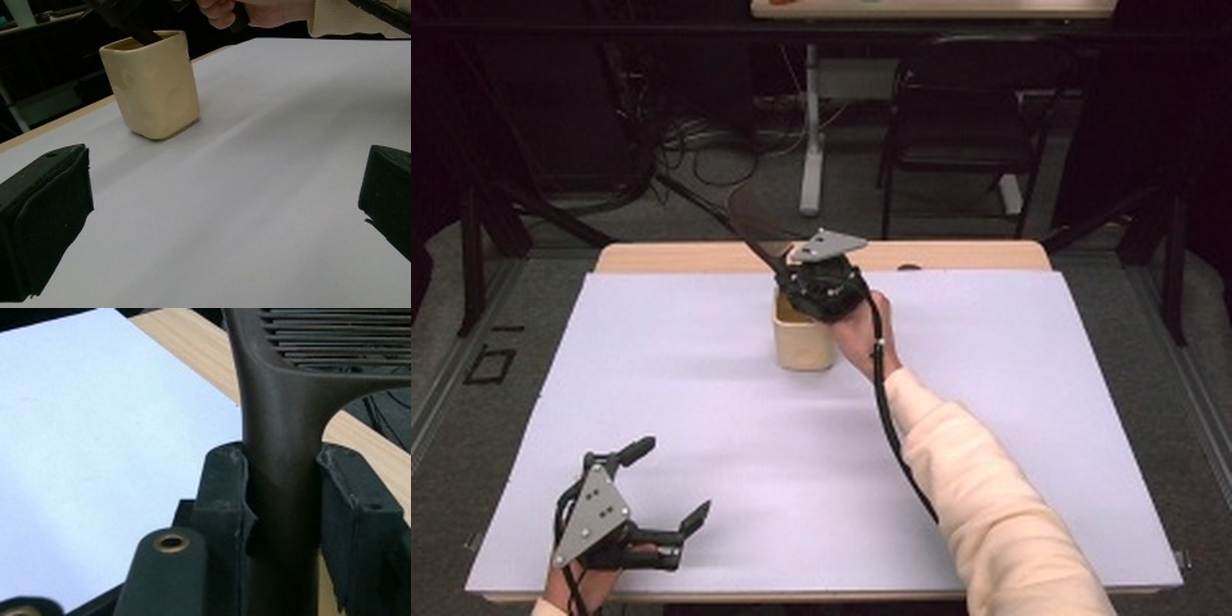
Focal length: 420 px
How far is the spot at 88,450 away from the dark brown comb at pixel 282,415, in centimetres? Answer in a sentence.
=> The spot at 88,450 and the dark brown comb at pixel 282,415 sit about 24.5 centimetres from each other.
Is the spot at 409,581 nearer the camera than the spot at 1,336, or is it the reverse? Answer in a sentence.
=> Of the two, the spot at 409,581 and the spot at 1,336, the one nearest the camera is the spot at 409,581.
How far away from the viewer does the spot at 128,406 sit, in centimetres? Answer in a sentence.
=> Looking through the camera, the spot at 128,406 is about 34.3 centimetres away.
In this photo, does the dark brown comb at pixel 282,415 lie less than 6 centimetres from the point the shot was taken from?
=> No.
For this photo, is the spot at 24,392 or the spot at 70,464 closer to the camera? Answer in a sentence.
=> The spot at 24,392 and the spot at 70,464 differ in depth, and the closer of them is the spot at 70,464.
